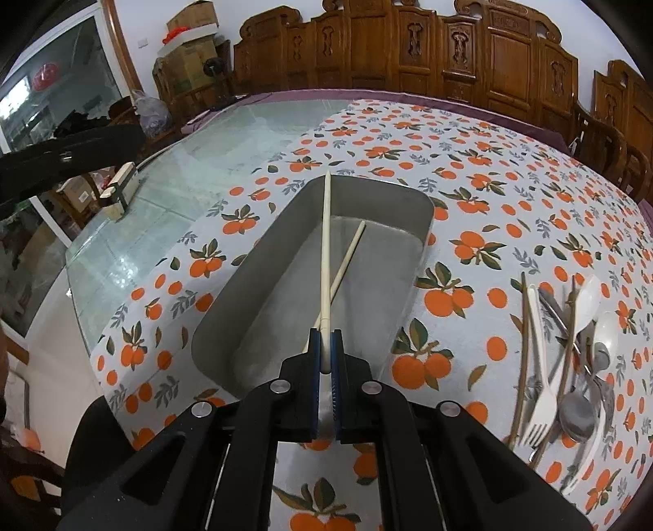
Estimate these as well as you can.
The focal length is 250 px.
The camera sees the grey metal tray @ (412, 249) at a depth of 0.230 m.
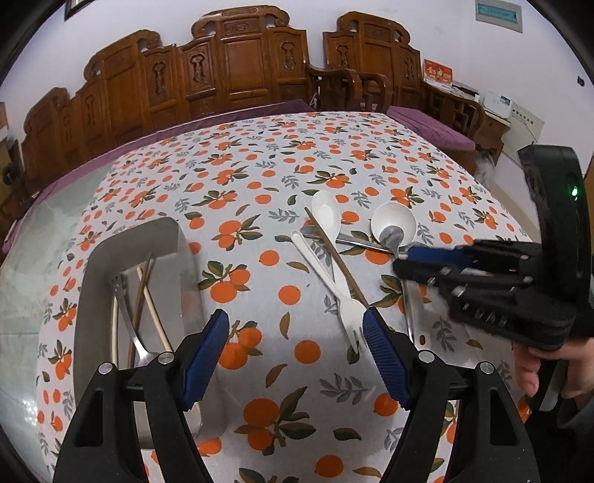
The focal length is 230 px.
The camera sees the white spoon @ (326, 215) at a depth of 0.255 m.
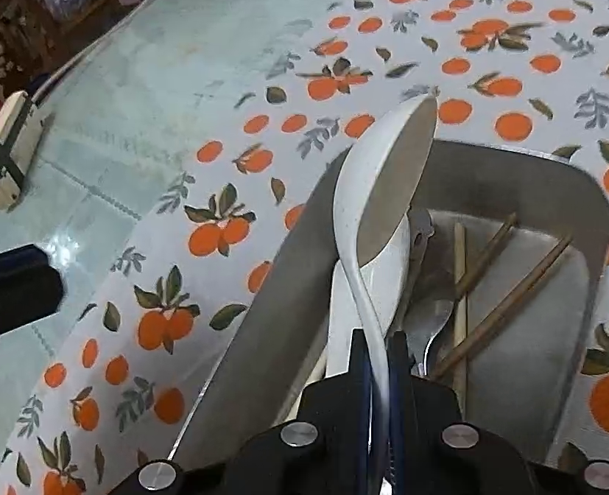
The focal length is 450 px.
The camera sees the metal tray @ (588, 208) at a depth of 0.151 m.
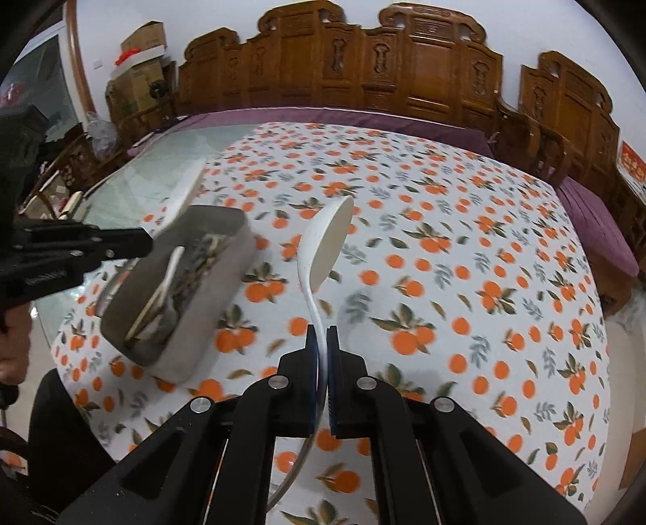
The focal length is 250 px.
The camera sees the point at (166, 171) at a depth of 0.529 m.
